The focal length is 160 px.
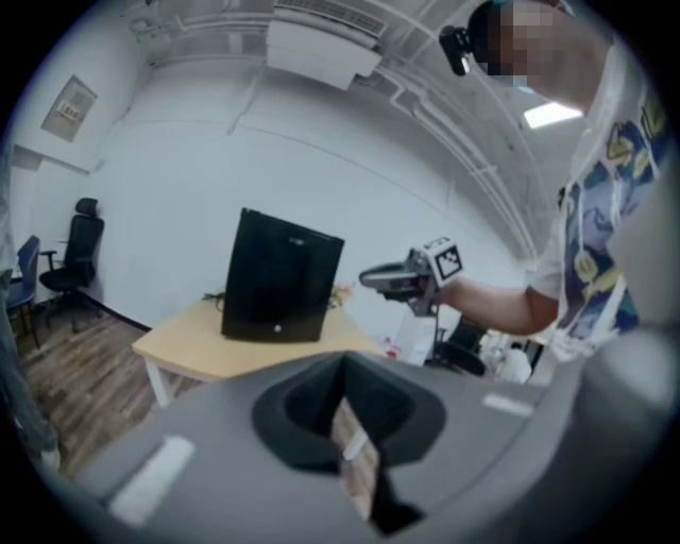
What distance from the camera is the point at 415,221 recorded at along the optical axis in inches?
66.76

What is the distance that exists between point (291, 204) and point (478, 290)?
1402mm

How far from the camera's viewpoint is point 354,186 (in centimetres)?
145.1

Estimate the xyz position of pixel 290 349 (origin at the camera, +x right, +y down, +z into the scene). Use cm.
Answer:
(-19.9, 30.4, 58.2)

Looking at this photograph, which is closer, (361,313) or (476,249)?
(361,313)

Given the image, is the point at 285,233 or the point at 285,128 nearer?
the point at 285,233

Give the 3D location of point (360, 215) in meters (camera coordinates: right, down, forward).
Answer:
(0.190, -0.552, 1.495)

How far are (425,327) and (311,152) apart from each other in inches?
81.81

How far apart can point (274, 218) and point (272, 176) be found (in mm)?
1023

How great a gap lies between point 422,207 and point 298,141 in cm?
152.0

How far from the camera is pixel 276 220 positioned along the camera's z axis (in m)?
0.51

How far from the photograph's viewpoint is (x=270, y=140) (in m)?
1.15

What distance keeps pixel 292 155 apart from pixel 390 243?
50.38 inches

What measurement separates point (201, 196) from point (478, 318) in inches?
71.37

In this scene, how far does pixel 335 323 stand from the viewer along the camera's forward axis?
0.99 metres

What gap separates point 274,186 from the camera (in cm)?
123.2

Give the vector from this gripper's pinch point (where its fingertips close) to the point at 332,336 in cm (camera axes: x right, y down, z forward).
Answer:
(-5.5, 28.0, 68.6)

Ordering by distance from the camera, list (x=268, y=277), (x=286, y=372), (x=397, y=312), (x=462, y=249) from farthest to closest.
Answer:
(x=462, y=249) > (x=397, y=312) > (x=268, y=277) > (x=286, y=372)

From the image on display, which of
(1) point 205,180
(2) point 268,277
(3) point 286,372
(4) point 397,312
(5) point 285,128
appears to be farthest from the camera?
(4) point 397,312

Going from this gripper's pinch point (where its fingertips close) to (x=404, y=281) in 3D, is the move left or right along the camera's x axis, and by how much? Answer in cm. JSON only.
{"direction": "right", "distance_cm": 10.7}

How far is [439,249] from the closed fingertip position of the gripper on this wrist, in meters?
0.24

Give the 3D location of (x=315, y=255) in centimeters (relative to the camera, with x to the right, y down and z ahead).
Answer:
(-9.9, -6.3, 59.9)

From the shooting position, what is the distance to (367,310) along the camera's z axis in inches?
62.66

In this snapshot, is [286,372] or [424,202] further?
[424,202]

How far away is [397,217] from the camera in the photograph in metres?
1.62

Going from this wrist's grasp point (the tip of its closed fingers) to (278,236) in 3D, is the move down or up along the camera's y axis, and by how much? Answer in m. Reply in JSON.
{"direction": "up", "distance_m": 0.176}

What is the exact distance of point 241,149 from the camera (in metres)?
1.08
